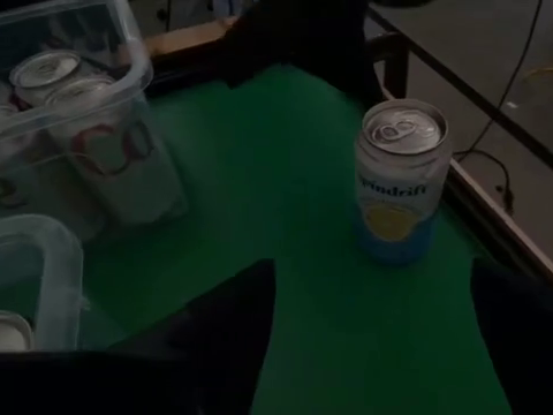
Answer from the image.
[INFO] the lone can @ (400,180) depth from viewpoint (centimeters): 24.1
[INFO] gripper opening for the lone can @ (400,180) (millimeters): 62
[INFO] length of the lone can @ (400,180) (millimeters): 129
